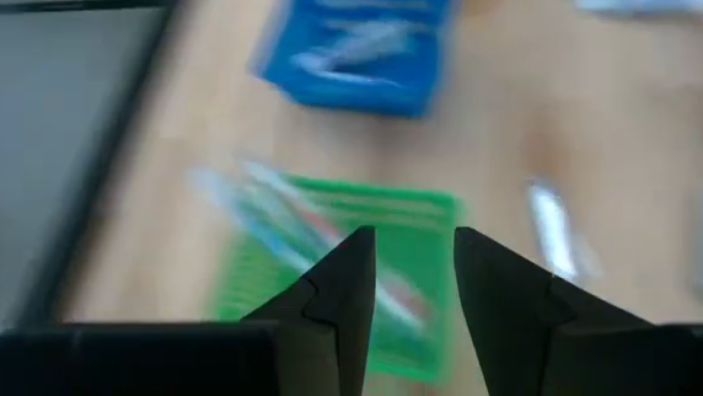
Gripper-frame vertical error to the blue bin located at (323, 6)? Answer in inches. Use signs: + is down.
-3.2
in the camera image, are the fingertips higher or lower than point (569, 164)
Lower
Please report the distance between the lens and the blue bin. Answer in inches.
15.0
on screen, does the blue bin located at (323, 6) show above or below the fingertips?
Above
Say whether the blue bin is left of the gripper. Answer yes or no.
Yes
